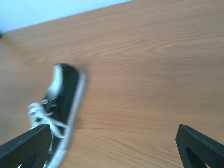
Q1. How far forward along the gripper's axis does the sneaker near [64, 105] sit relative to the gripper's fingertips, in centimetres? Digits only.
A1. 17.2

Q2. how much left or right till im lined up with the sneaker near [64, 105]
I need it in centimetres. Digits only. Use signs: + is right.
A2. -10.6

